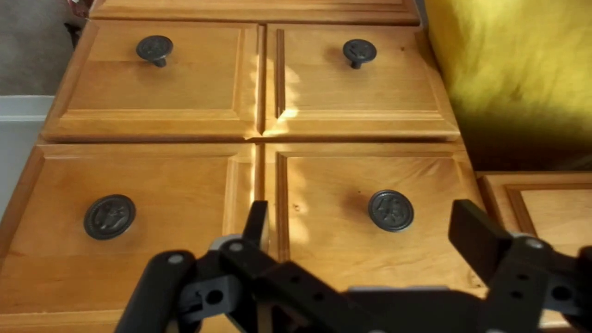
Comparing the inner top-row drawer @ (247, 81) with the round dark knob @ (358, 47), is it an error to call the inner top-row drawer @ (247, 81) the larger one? no
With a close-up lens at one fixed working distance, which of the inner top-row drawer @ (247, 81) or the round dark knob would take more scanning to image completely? the inner top-row drawer
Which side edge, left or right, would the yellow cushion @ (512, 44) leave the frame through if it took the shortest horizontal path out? right
